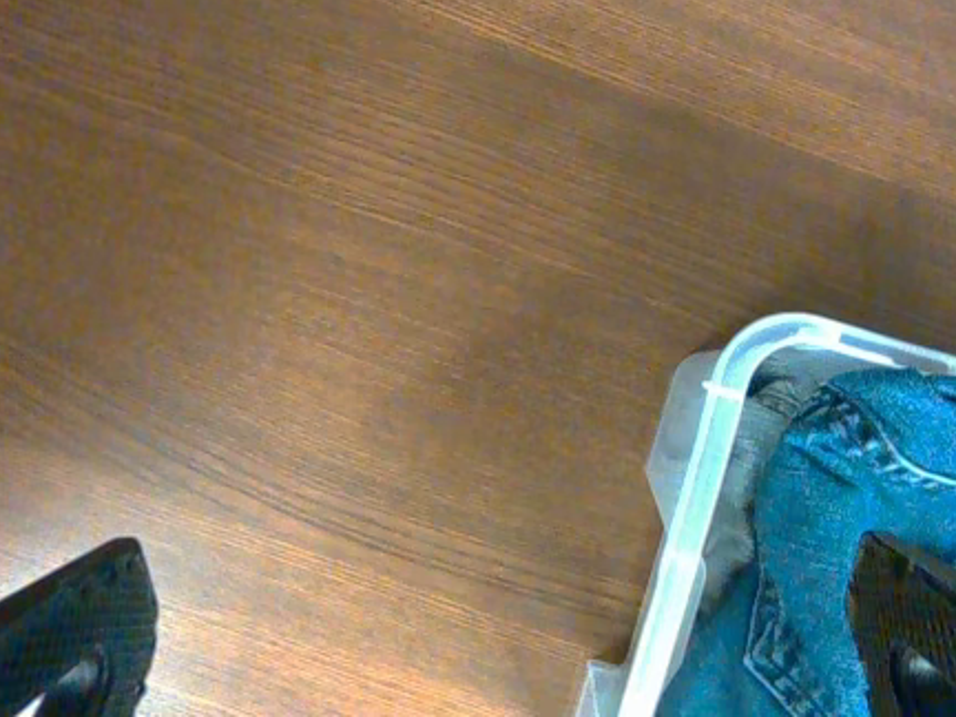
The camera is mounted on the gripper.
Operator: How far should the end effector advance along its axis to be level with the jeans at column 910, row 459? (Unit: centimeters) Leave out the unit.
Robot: 12.3
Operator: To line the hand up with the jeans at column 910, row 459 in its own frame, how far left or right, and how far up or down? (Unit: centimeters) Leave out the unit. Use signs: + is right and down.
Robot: [+13.5, +7.4]
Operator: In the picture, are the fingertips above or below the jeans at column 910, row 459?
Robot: below
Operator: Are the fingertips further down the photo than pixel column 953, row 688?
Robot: no
